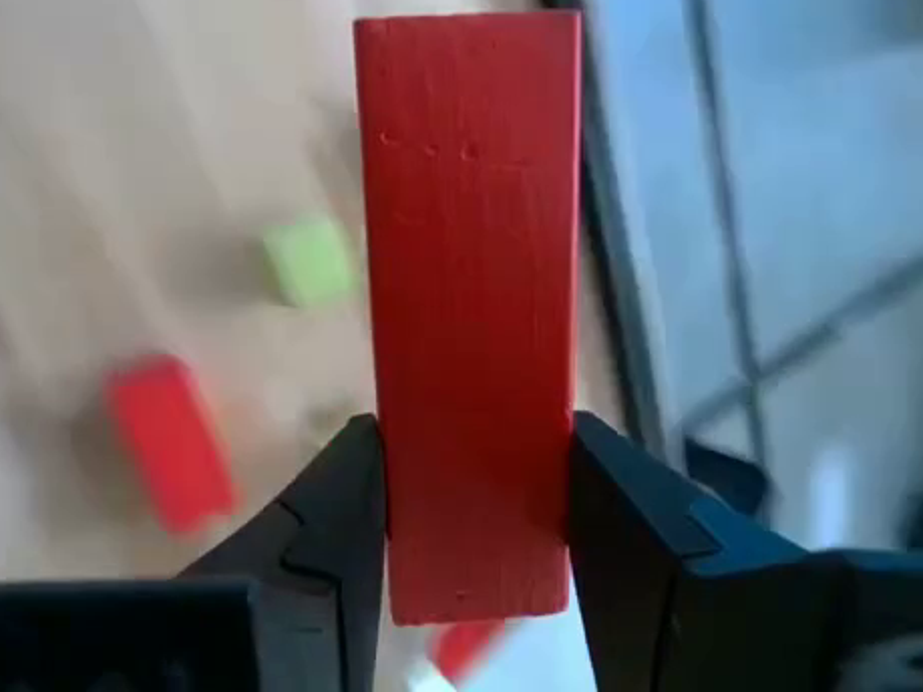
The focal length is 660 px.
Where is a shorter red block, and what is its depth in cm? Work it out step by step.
Position in the image: (153, 393)
Opposite edges: (138, 363), (207, 515)
Size in pixels = sqrt((207 - 138)**2 + (515 - 363)**2) = 167 px
Actual size ~ 6.8 cm
Depth = focal length * actual size / size in pixels = 660 * 6.8 / 167 = 26.9 cm
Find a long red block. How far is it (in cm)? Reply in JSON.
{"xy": [465, 77], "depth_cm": 8.1}
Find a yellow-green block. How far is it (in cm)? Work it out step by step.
Position in the image: (308, 258)
Opposite edges: (298, 221), (323, 302)
Size in pixels = sqrt((323 - 298)**2 + (302 - 221)**2) = 85 px
Actual size ~ 3.4 cm
Depth = focal length * actual size / size in pixels = 660 * 3.4 / 85 = 26.4 cm
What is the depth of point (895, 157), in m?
2.297
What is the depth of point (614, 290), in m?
0.396
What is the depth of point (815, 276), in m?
2.151
